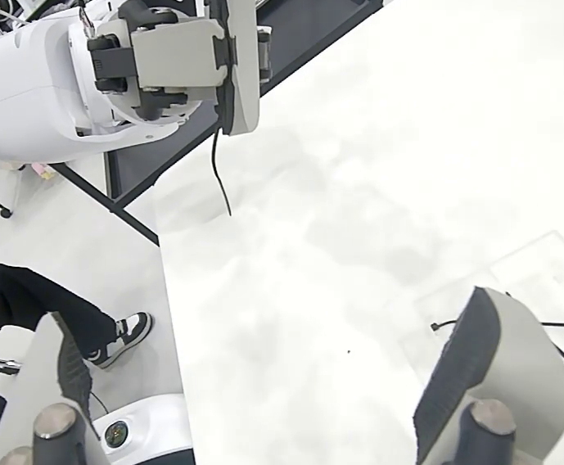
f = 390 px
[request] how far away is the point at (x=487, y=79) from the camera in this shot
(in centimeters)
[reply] 37.6
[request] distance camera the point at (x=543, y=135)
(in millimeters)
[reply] 319
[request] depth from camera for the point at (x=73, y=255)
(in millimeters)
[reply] 1667
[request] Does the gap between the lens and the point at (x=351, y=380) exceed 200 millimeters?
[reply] yep
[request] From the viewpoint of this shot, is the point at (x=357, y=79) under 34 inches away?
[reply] yep
